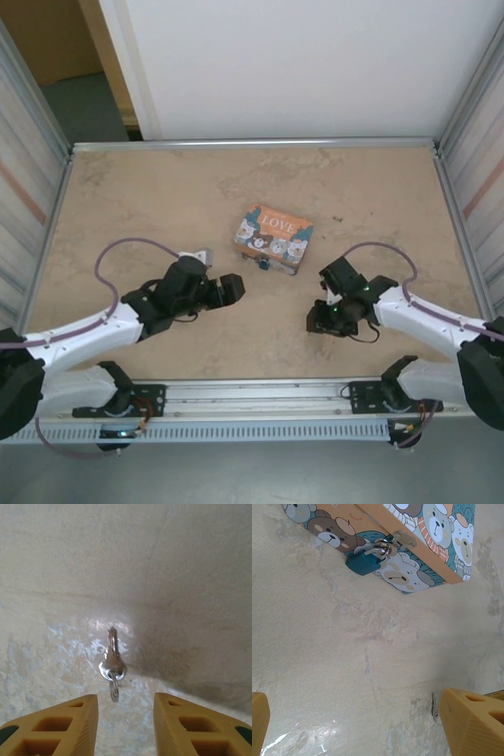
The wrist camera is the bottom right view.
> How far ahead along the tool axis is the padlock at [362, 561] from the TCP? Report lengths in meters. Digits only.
0.137
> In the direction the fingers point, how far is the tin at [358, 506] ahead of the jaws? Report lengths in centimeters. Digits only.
10.6
